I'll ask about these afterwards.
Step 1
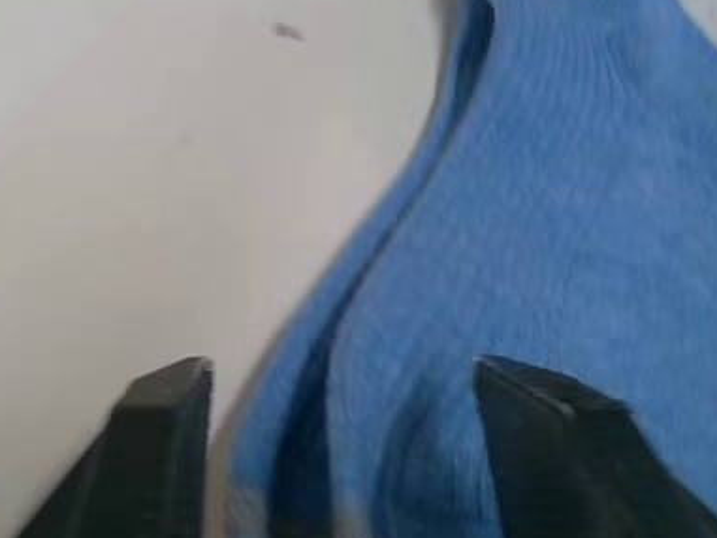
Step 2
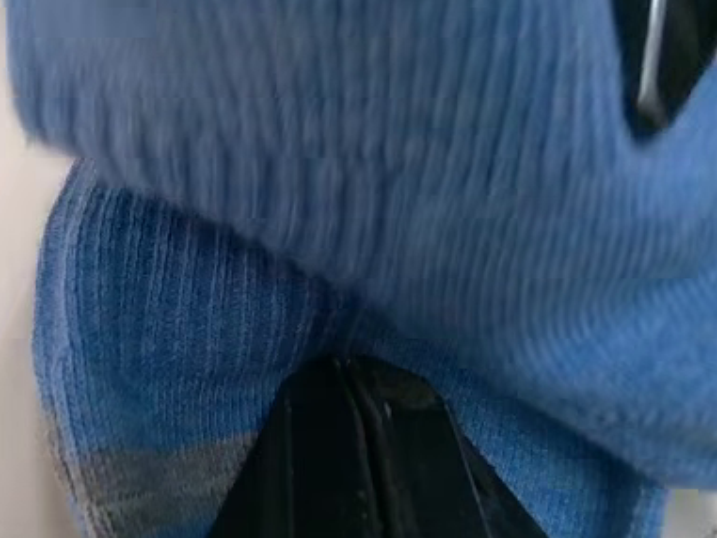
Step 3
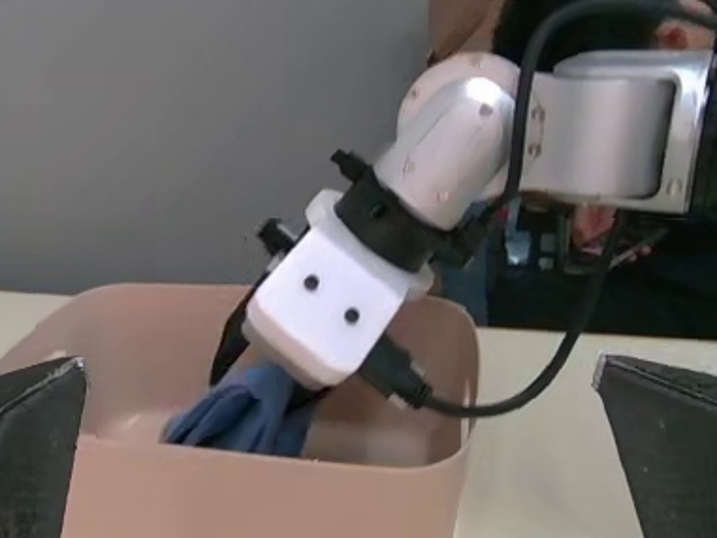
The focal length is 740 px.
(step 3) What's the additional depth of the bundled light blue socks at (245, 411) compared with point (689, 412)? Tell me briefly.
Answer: Just about 25.8 centimetres.
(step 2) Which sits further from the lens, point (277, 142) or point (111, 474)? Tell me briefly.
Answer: Point (111, 474).
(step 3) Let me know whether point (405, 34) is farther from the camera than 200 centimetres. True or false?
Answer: False
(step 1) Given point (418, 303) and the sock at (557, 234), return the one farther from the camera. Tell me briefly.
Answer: Probably the sock at (557, 234).
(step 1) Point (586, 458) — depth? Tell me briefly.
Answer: Somewhere near 7.1 centimetres.
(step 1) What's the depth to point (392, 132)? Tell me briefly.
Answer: Point (392, 132) sits about 16.4 centimetres away.
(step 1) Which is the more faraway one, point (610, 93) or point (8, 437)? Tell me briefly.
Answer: Farther: point (610, 93)
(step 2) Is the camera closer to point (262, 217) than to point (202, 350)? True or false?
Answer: True
